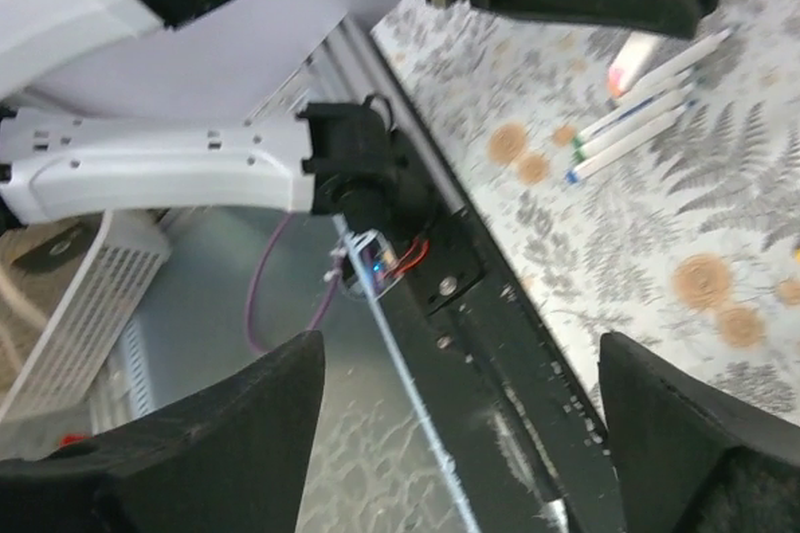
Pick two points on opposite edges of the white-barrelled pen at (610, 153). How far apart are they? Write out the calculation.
Actual size ≈ 10.4 cm
Edge pixels: (568, 179), (686, 109)
Apparent size = sqrt((686 - 568)^2 + (179 - 109)^2) = 137 px
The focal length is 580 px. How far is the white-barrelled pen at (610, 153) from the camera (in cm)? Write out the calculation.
Distance = focal length * actual size / apparent size = 580 * 10.4 / 137 = 44.0 cm
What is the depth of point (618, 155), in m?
0.468
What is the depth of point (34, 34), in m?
0.277
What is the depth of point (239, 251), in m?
0.691
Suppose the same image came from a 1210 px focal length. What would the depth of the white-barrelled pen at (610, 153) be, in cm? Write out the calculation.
Distance = focal length * actual size / apparent size = 1210 * 10.4 / 137 = 91.9 cm
